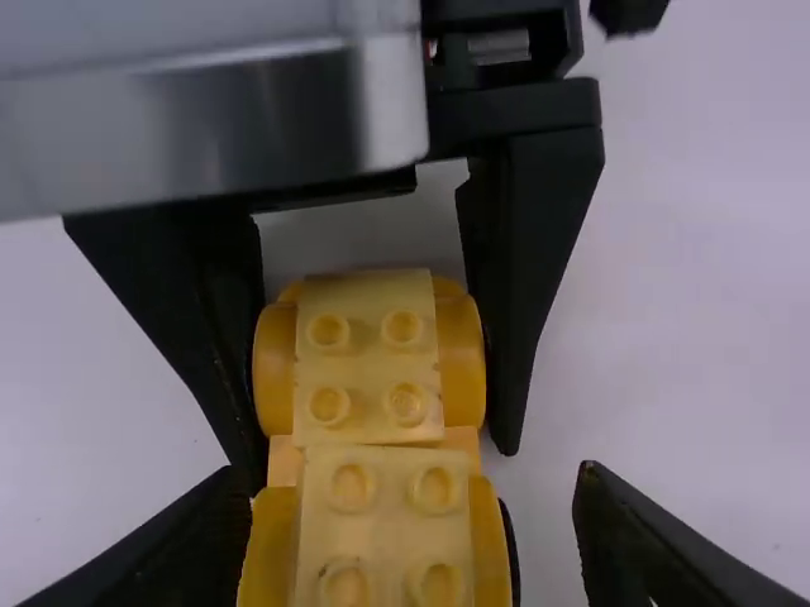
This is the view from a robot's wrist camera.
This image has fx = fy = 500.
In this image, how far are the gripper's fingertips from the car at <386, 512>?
The gap is 0.6 cm.

